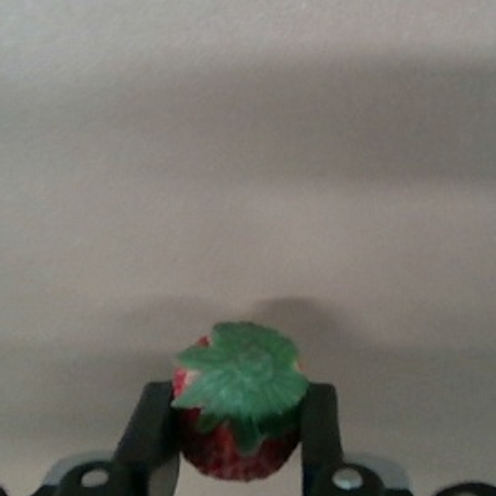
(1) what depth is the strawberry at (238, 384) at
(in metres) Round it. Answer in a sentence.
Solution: The depth of the strawberry at (238, 384) is 0.14 m.
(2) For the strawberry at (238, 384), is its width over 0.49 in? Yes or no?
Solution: yes
